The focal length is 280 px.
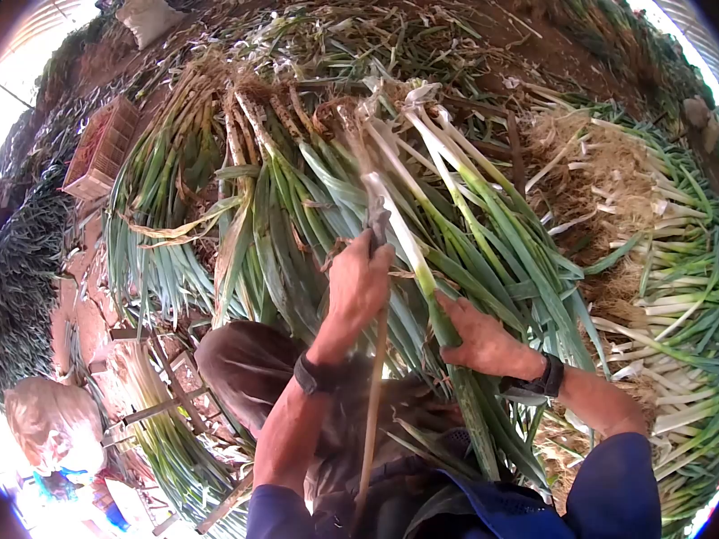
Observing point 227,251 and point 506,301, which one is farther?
point 227,251

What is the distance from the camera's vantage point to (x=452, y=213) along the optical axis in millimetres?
611

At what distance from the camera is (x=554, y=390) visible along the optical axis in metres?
0.261

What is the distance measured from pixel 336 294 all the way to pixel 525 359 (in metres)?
0.256

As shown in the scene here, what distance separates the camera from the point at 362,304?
31.6 centimetres

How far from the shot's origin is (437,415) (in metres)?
0.477

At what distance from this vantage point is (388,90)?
2.191 ft

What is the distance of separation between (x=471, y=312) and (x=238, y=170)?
0.588m

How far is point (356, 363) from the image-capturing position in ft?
1.442

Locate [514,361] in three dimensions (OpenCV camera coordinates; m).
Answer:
(0.193, 0.114, 0.292)

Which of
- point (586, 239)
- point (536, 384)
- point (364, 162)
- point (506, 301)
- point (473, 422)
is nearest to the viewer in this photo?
point (536, 384)

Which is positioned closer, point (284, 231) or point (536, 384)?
point (536, 384)

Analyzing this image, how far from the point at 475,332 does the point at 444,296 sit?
87mm

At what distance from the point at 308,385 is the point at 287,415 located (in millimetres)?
50

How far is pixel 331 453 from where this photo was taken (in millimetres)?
405

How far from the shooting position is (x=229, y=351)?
399mm

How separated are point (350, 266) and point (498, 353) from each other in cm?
21.9

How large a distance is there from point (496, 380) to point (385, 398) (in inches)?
8.44

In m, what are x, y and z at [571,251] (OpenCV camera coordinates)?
(0.771, -0.070, 0.787)

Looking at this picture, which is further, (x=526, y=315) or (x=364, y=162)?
(x=364, y=162)

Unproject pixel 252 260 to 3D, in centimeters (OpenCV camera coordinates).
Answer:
(-25.3, -2.2, 61.9)

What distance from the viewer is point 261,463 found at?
0.267m

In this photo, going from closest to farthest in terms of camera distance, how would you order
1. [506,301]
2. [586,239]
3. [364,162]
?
[506,301], [364,162], [586,239]
